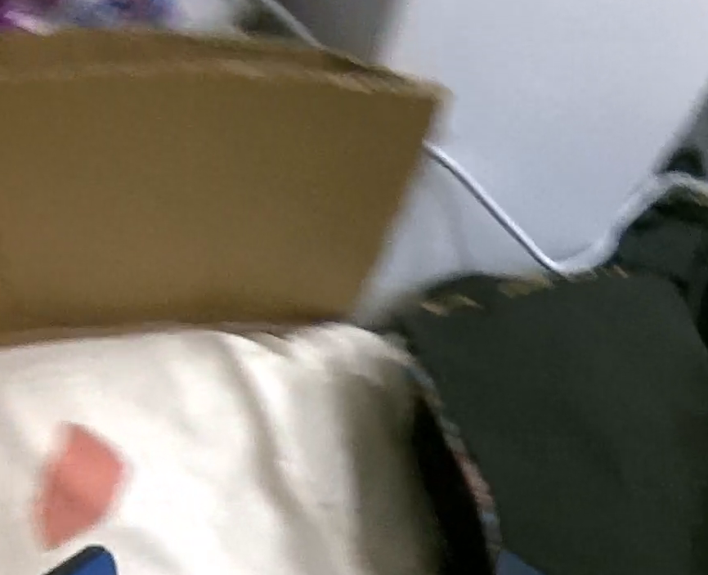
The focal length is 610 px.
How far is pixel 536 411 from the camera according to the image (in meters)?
0.313

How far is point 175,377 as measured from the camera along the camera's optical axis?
1.235ft

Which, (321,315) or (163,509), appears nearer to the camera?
(163,509)

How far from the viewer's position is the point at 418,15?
0.992 feet

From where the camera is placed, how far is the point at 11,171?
28.4 centimetres

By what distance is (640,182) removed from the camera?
44.2 centimetres

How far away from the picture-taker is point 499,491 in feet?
0.895

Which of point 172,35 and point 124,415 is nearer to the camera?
point 172,35

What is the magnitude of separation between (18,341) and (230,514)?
0.658 ft

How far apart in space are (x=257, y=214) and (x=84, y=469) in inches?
7.26

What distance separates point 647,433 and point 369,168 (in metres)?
0.228

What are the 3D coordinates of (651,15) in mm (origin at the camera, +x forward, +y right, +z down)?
(320, 187, -181)

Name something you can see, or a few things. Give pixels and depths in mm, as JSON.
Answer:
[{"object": "cardboard box", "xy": [27, 186], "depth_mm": 294}]

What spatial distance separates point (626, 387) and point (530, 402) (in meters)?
0.081

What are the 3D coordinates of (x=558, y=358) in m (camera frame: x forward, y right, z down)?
(0.345, 0.123, 0.039)

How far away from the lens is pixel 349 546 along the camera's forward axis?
1.063 ft

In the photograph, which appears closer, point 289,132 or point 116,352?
point 289,132

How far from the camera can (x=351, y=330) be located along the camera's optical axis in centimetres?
44.2
